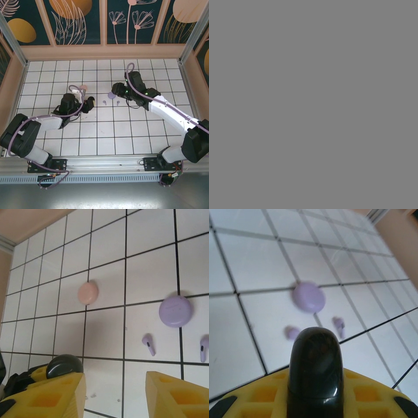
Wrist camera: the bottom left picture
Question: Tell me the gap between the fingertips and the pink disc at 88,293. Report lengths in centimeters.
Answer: The pink disc at 88,293 is 29.6 cm away.

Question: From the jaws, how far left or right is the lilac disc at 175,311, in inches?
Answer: Roughly 3.6 in to the right.

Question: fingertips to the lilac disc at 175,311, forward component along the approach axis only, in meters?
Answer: About 0.166 m.

